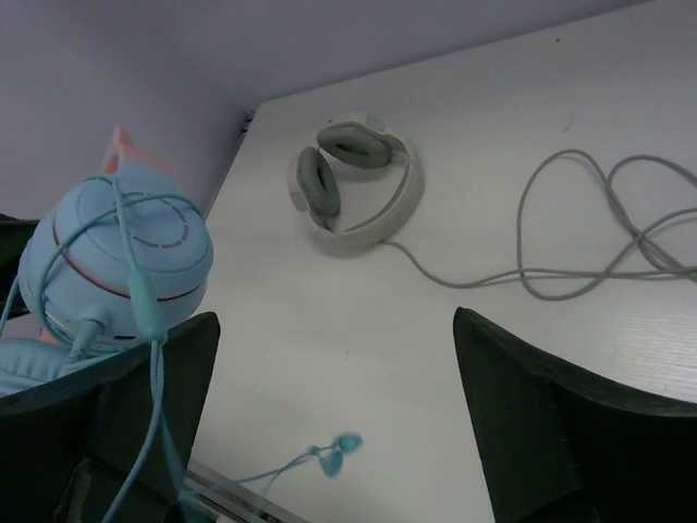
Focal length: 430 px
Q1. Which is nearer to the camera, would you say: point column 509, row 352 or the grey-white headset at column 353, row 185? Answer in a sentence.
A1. The nearer one is point column 509, row 352.

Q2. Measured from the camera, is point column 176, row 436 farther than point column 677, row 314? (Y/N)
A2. N

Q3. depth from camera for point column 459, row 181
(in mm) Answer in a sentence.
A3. That's 565 mm.

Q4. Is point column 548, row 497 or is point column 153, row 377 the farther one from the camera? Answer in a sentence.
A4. I think point column 153, row 377.

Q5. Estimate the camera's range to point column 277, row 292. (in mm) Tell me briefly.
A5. 652 mm from the camera.

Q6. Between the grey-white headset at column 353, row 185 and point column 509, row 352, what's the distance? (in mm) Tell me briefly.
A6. roughly 585 mm

